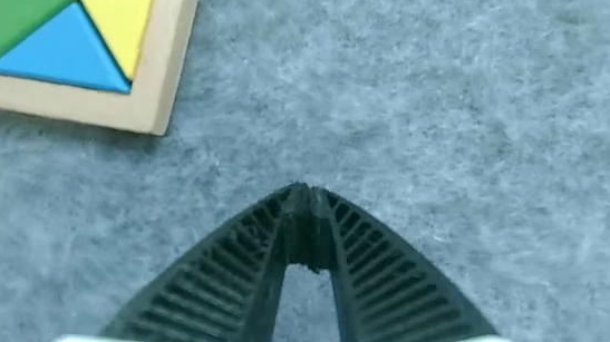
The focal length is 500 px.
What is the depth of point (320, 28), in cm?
14.9
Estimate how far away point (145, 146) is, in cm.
15.1
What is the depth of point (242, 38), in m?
0.15
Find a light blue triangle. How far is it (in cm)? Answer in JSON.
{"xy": [56, 52], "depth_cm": 14.9}
